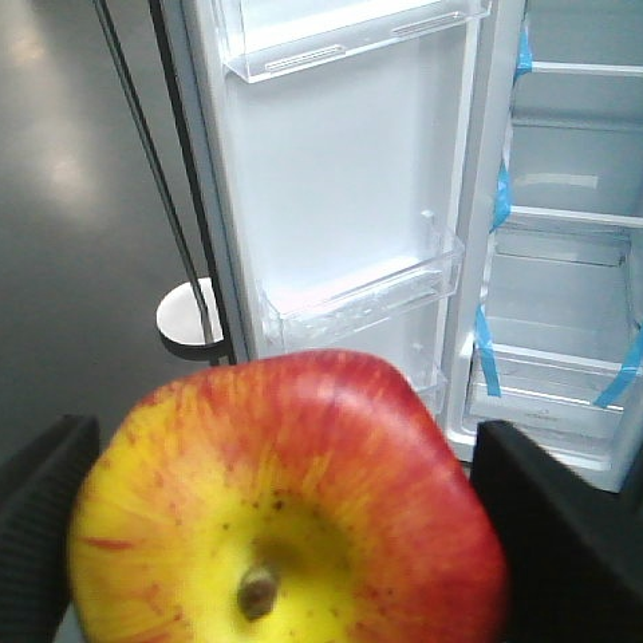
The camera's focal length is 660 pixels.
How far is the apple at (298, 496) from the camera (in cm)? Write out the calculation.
Actual size ≈ 5.6 cm
Endpoints: (78, 496), (474, 496)
Size in the image = 474 - 78 = 396 px
Distance from the camera = focal length * actual size / size in the image = 660 * 5.6 / 396 = 9.3 cm
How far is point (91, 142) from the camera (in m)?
2.807
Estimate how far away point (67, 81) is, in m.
3.290
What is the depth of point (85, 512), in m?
0.093
